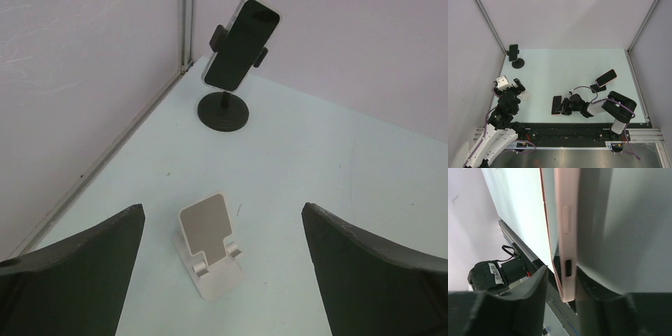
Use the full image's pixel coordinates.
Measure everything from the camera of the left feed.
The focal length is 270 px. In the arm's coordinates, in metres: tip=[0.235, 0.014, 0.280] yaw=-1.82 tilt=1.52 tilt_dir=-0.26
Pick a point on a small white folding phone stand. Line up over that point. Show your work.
Small white folding phone stand: at (208, 248)
Spot straight below the gripper: (198, 303)
Gap right in the image ≈ 0.007 m
Gap up in the image ≈ 0.052 m
Image right, in the arm's axes = (cos(yaw), sin(yaw)) = (cos(-1.82), sin(-1.82)) = (-0.247, -0.969)
Image up, in the arm's axes = (-sin(yaw), cos(yaw)) = (0.969, -0.247)
Move = gap right · image right + gap up · image up = 0.007 · (-0.247, -0.969) + 0.052 · (0.969, -0.247) = (0.049, -0.020) m
Target = tip + move = (0.235, 0.014) + (0.049, -0.020) = (0.284, -0.006) m
Distance to move = √(0.049² + (-0.020)²) = 0.053 m
Lined up to begin with (within 0.02 m)? 0.053 ≥ 0.02, so no
